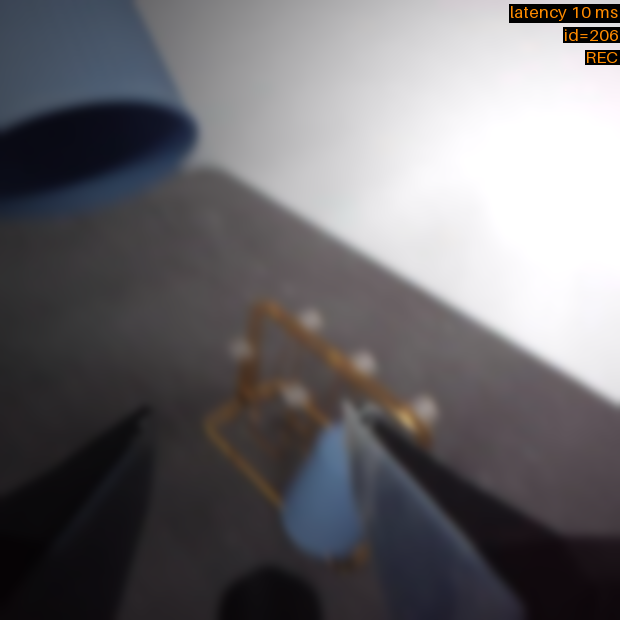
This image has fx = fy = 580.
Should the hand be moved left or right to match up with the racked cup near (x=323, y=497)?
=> The racked cup near (x=323, y=497)? right.
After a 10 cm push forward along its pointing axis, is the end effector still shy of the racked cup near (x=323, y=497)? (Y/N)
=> Y.
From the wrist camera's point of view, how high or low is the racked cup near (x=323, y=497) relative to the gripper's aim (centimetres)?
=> Estimate: 26.3 cm down.
